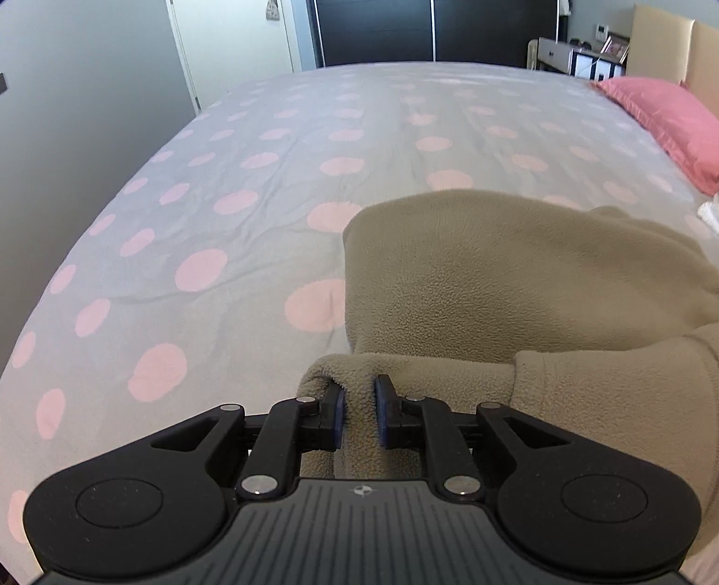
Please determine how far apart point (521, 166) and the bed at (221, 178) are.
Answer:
21.2 inches
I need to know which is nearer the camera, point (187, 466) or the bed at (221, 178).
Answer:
point (187, 466)
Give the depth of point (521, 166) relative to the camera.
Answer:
20.7 inches
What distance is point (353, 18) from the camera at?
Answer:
65.8 inches
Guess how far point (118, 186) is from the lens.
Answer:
55.3 inches
